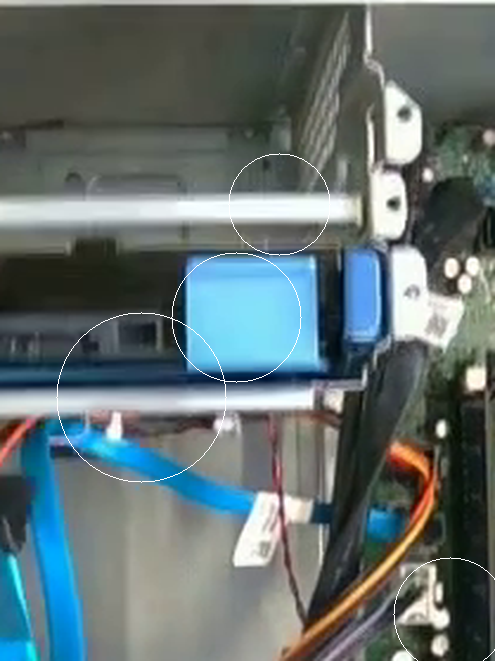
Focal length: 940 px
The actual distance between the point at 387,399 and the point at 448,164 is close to 0.111 meters.
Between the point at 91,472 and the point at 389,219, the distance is 0.188 meters.
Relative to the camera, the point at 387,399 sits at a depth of 0.262 meters.
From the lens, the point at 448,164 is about 0.336 meters away.
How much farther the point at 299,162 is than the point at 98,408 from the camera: 0.138 meters.
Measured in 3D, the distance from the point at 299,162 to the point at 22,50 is 0.111 meters.
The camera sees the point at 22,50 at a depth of 0.257 meters.
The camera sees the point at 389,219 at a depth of 0.189 meters.
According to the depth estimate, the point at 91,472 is 0.340 meters from the camera.
